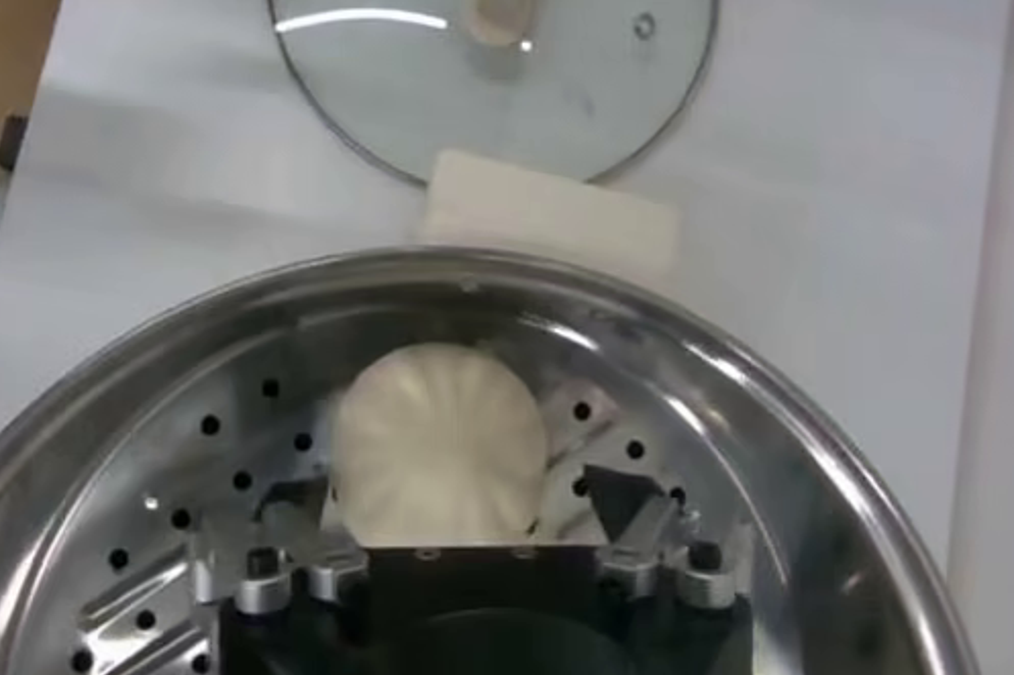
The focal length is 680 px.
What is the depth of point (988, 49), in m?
0.436
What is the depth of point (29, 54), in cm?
113.2
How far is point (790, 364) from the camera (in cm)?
40.7
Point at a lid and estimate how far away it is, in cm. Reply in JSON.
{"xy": [517, 54], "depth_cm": 41.1}
